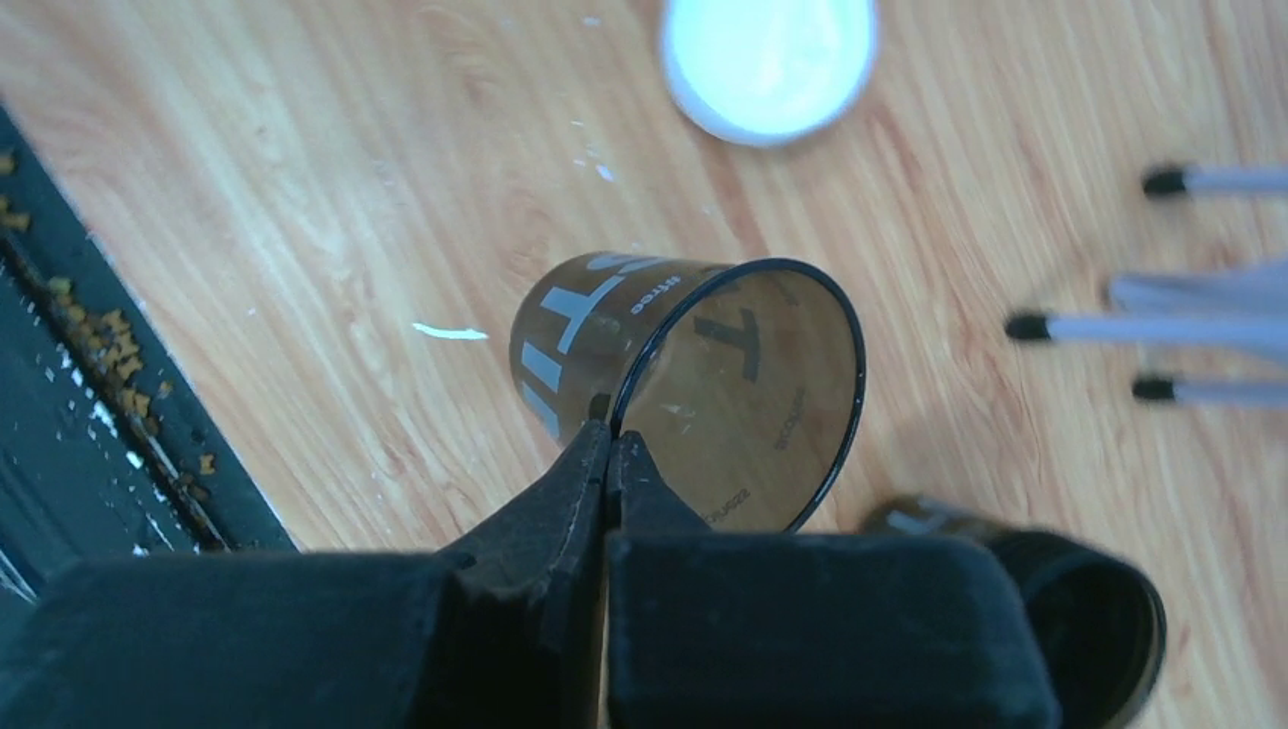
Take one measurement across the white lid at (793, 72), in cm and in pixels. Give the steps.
Real size ≈ 9.3 cm
Edge pixels: (666, 72), (869, 72)
Size in pixels = 869 - 666 = 203 px
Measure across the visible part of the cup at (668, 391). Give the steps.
Real size ≈ 10.6 cm
Edge pixels: (517, 386), (861, 398)
Size in pixels = √((861 - 517)² + (398 - 386)²) = 344 px
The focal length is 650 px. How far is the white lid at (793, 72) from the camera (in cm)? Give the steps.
Distance from the camera = focal length × real size / size in pixels = 650 × 9.3 / 203 = 29.8 cm
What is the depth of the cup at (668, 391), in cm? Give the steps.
Distance from the camera = focal length × real size / size in pixels = 650 × 10.6 / 344 = 20.0 cm
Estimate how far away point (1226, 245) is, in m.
0.41
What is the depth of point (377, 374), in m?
0.30
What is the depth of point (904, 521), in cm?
33.5
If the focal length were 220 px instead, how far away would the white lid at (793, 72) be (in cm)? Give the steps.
Distance from the camera = focal length × real size / size in pixels = 220 × 9.3 / 203 = 10.1 cm
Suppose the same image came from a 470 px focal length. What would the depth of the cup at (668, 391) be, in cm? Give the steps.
Distance from the camera = focal length × real size / size in pixels = 470 × 10.6 / 344 = 14.5 cm
